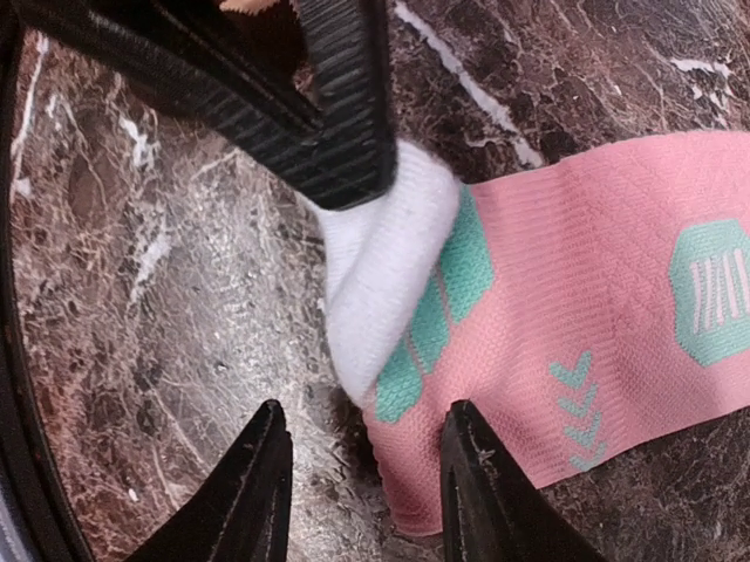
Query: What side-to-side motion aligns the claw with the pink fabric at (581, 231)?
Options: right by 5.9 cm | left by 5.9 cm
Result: right by 5.9 cm
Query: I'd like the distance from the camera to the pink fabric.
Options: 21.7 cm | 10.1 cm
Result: 10.1 cm
